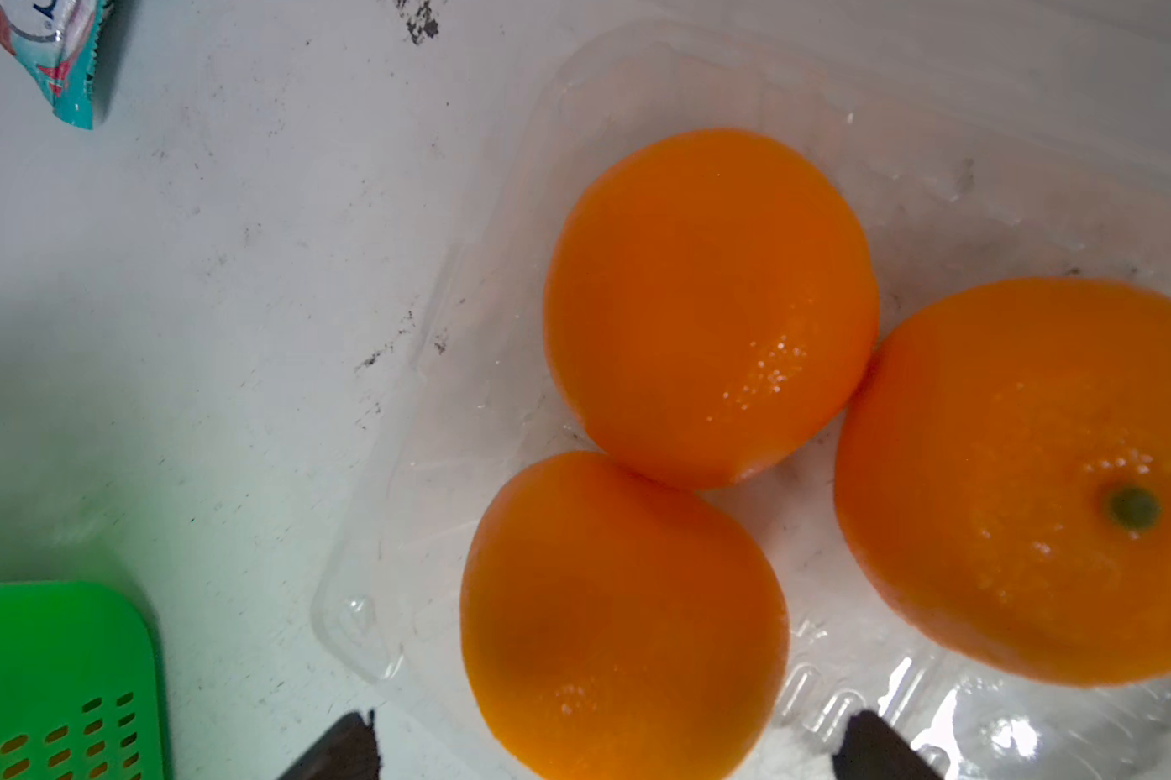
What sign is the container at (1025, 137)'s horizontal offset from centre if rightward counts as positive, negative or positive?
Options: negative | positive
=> positive
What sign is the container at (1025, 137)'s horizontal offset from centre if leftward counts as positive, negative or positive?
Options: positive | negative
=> negative
